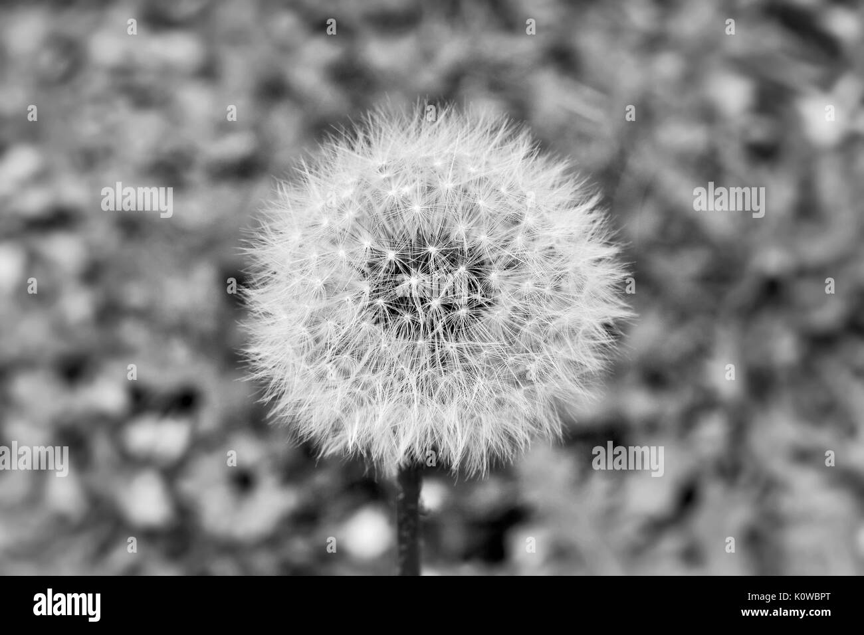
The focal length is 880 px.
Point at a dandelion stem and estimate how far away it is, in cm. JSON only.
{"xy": [409, 519], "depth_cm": 10.8}
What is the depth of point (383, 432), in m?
0.10
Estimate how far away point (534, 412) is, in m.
0.10
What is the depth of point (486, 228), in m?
0.10
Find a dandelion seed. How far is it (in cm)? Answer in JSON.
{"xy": [446, 327], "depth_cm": 9.9}
